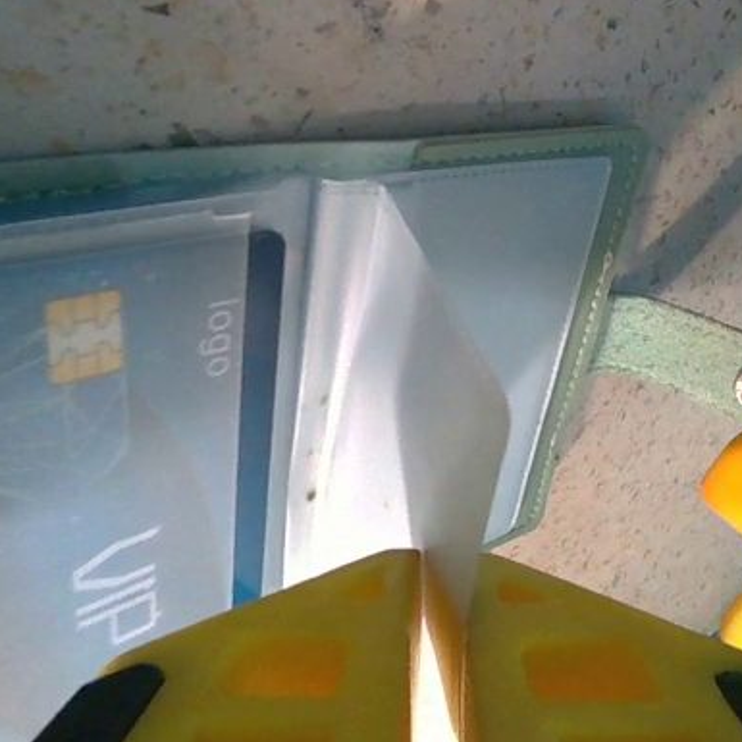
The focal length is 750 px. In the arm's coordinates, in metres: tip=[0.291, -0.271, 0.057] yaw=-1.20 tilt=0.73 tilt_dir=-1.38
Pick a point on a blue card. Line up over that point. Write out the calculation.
Blue card: pixel (24, 432)
Where the gripper would land: (283, 437)
Offset right in the image ≈ -0.033 m
Offset up in the image ≈ 0.020 m
Image right, in the arm's axes = (cos(yaw), sin(yaw)) = (cos(-1.20), sin(-1.20)) = (0.362, -0.932)
Image up, in the arm's axes = (-sin(yaw), cos(yaw)) = (0.932, 0.362)
Move = offset right × image right + offset up × image up = -0.033 × (0.362, -0.932) + 0.020 × (0.932, 0.362) = (0.007, 0.038) m
Goal = tip + move = (0.291, -0.271) + (0.007, 0.038) = (0.298, -0.233) m
Distance to move = √(0.007² + 0.038²) = 0.039 m
Already lined up (within 0.02 m)? 0.039 ≥ 0.02, so no
